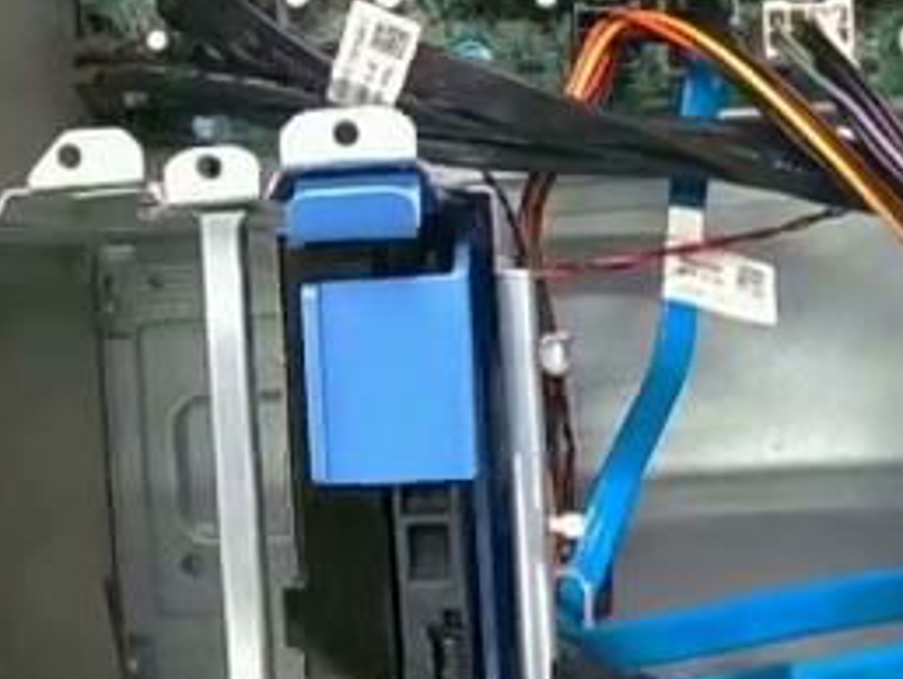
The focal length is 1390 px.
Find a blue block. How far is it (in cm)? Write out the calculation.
Pixel: (390, 344)
Endpoints: (385, 279), (397, 485)
Span in the image = sqrt((397 - 385)**2 + (485 - 279)**2) = 206 px
Real span ~ 2.7 cm
Distance from the camera = focal length * real span / span in the image = 1390 * 2.7 / 206 = 18.2 cm
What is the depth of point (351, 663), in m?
0.18
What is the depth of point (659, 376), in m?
0.27
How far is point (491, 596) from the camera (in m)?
0.19
